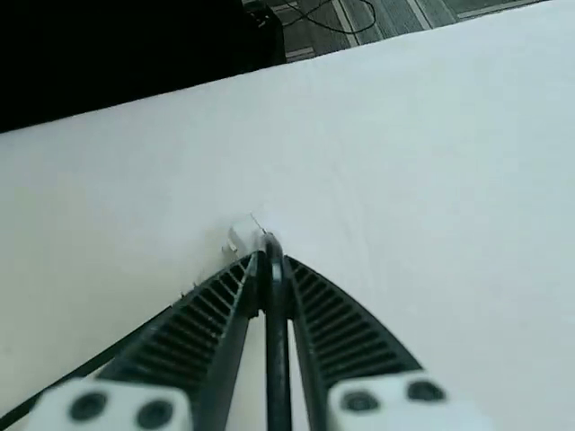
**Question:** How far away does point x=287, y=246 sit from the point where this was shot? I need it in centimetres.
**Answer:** Approx. 22.7 centimetres

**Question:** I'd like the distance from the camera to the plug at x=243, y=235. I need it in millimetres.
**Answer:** Approx. 228 millimetres

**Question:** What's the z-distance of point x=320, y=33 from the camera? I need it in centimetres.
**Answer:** Approx. 125.1 centimetres

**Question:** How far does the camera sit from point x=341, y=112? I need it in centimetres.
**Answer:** Approx. 27.2 centimetres

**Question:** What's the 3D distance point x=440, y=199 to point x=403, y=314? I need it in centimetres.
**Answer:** Approx. 7.1 centimetres

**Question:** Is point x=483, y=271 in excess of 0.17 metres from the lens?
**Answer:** Yes

